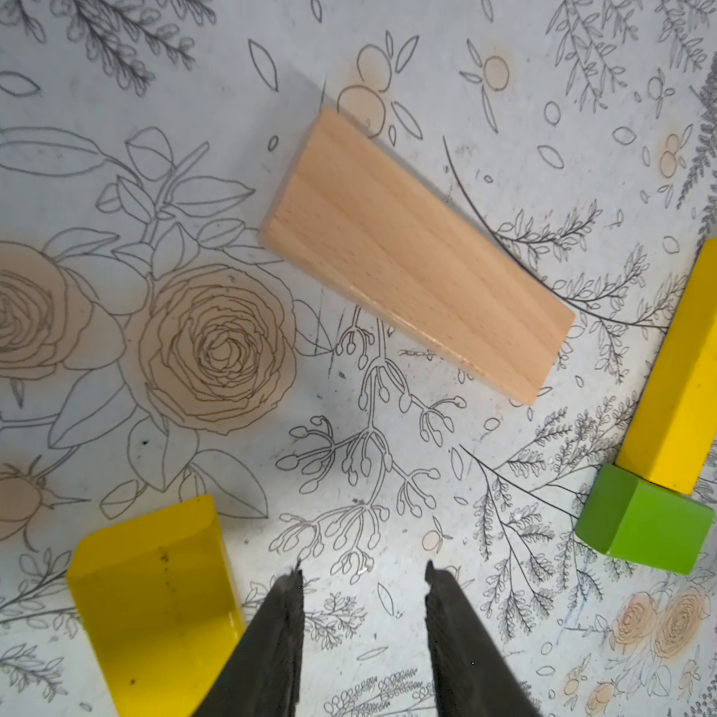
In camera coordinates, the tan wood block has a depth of 3.6 inches.
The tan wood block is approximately 1.2 inches in width.
